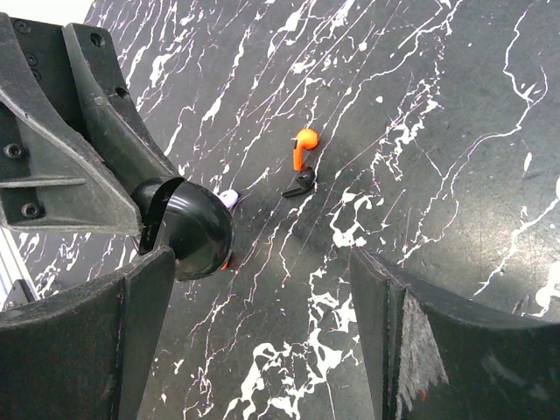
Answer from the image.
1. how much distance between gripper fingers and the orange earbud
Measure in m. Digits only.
0.14
